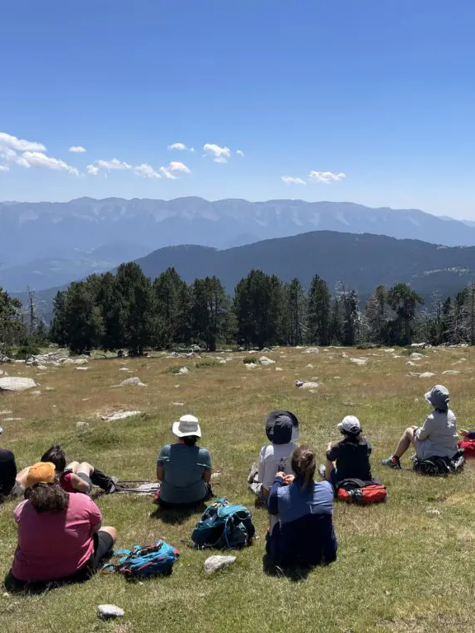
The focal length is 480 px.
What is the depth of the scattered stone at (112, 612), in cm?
634.4
